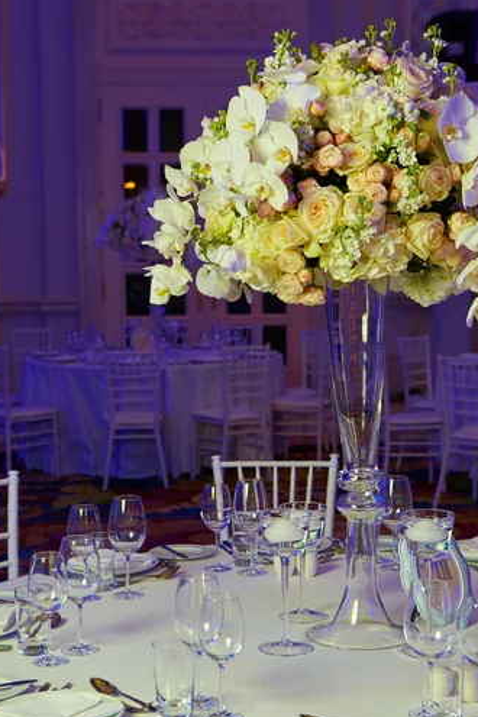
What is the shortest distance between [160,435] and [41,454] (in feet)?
3.72

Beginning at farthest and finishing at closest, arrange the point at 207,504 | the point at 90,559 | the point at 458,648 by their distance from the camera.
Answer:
1. the point at 207,504
2. the point at 90,559
3. the point at 458,648

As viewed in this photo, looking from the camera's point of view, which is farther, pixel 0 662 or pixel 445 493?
pixel 445 493

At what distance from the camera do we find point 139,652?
82.1 inches

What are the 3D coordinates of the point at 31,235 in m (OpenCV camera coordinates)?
(-1.75, -1.04, 10.29)

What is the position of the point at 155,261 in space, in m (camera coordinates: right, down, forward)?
(-0.66, -0.77, 9.63)

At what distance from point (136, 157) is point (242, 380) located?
10.2 ft

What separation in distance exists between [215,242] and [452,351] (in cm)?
816

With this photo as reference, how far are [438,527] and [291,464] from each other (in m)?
1.28

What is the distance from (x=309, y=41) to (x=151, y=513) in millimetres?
5263

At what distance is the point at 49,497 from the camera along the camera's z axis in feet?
23.7

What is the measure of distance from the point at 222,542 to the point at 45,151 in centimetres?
783

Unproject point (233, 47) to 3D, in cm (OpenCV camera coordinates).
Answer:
(-4, -262, 1026)

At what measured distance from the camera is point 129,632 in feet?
7.24

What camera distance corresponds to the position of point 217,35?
33.7ft

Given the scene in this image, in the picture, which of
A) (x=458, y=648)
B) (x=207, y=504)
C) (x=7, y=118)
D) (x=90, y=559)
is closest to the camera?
(x=458, y=648)

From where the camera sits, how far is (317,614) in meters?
2.32

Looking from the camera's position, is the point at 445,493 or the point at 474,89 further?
the point at 445,493

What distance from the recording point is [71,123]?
33.6 feet

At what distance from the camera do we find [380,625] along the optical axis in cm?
218

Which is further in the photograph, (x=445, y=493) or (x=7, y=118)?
(x=7, y=118)

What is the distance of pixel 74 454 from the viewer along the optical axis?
805 cm

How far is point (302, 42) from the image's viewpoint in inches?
404
